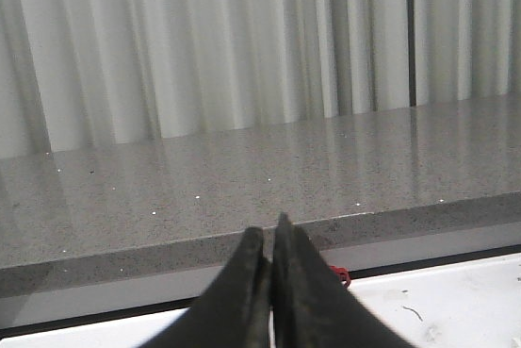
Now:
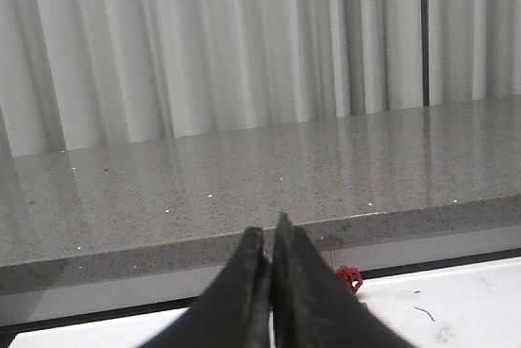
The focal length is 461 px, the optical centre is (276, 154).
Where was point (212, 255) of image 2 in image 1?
[199, 257]
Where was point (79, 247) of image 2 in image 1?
[64, 250]
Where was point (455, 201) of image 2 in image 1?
[441, 200]
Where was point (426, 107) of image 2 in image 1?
[412, 107]
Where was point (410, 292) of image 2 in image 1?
[398, 292]
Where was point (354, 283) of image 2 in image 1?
[343, 283]
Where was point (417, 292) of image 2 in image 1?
[405, 292]
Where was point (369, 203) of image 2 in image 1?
[357, 203]
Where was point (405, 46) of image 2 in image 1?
[392, 46]
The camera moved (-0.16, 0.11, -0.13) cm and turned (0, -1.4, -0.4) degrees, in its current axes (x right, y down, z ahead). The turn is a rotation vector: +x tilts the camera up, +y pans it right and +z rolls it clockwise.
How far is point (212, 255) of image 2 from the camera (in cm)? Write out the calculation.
Match in image 1: (199, 257)
Lens distortion: small
Corrected for the turn = (199, 257) rotated by (0, 1.4, 0.4) degrees = (210, 256)
Shift in x = 210 - 212 = -2 px, too small to triangulate
Depth ~ 61.4 cm
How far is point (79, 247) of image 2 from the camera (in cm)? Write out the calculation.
Match in image 1: (64, 250)
Lens distortion: small
Corrected for the turn = (64, 250) rotated by (0, 1.4, 0.4) degrees = (77, 248)
Shift in x = 77 - 79 = -2 px, too small to triangulate
Depth ~ 62.0 cm
